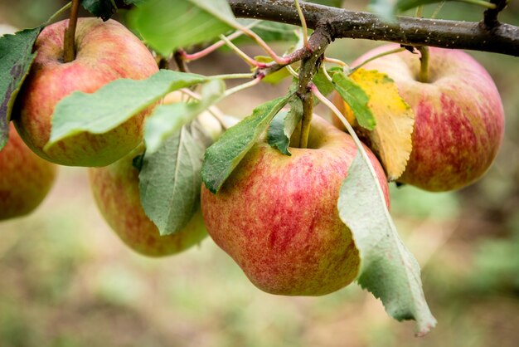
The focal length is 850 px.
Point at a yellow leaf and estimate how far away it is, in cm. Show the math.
Pixel: (386, 121)
Endpoints: (371, 70), (400, 174)
Span in the image = √((400 - 371)² + (174 - 70)²) = 108 px
Real span ≈ 4.8 cm
Distance from the camera = focal length × real span / span in the image = 850 × 4.8 / 108 = 37.8 cm
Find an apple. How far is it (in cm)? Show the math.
Pixel: (288, 215)
Endpoints: (264, 290), (322, 119)
Span in the image = √((322 - 264)² + (290 - 119)²) = 181 px
Real span ≈ 7.7 cm
Distance from the camera = focal length × real span / span in the image = 850 × 7.7 / 181 = 36.2 cm
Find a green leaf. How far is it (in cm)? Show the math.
Pixel: (382, 247)
Endpoints: (349, 169), (419, 334)
Span in the image = √((419 - 349)² + (334 - 169)²) = 179 px
Real span ≈ 6.9 cm
Distance from the camera = focal length × real span / span in the image = 850 × 6.9 / 179 = 32.8 cm
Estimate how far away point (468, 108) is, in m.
0.403
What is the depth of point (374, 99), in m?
0.383
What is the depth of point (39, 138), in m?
0.346
